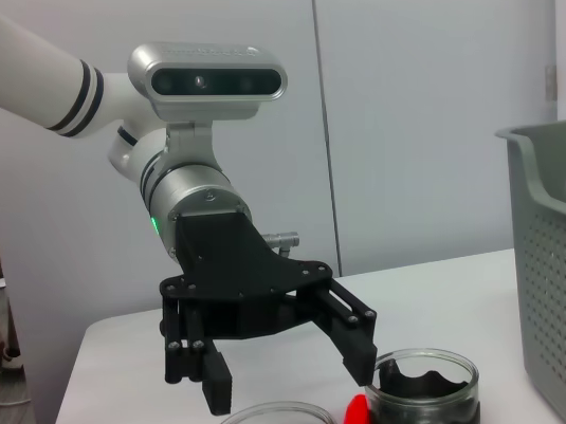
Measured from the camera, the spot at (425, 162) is 82.7cm away.
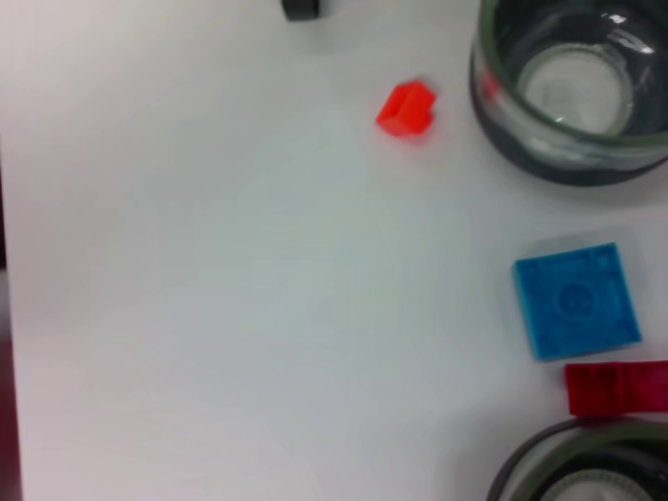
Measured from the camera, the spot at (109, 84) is 25.0cm away.
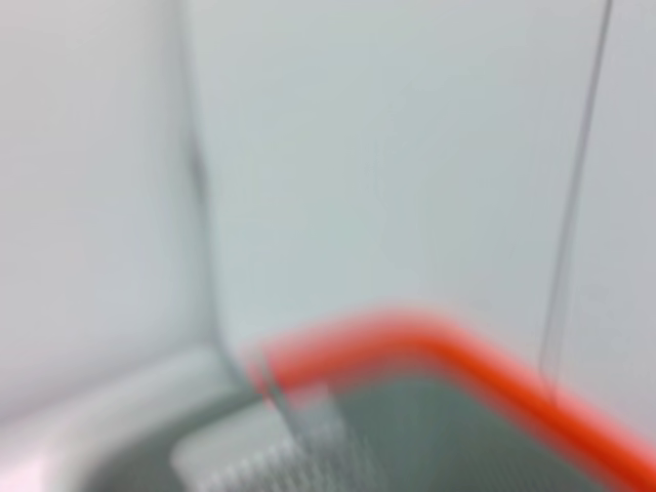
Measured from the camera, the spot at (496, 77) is 33.0cm away.
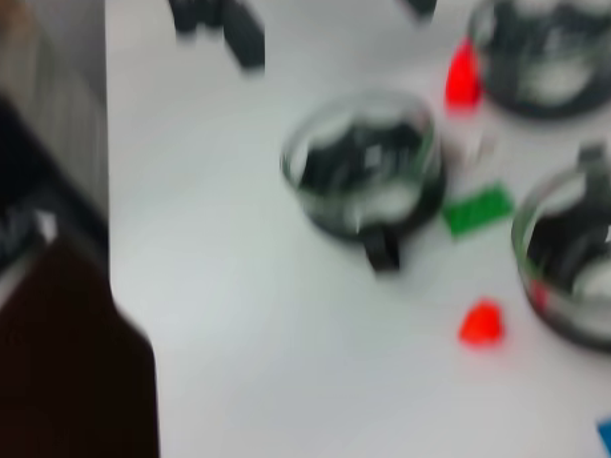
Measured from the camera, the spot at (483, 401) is 33.7cm away.
